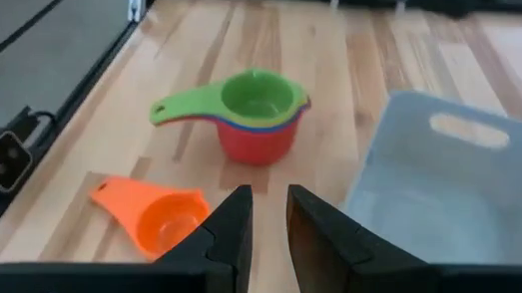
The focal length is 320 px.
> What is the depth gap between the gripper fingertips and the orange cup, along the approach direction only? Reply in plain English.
In the gripper's forward direction, the gap from the tips to the orange cup measures 13.5cm.
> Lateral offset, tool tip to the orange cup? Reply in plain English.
For the fingers to line up with the orange cup, the hand should shift 8.0cm left.
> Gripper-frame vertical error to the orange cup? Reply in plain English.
In the end effector frame, the vertical misalignment between the approach axis and the orange cup is 9.0cm down.
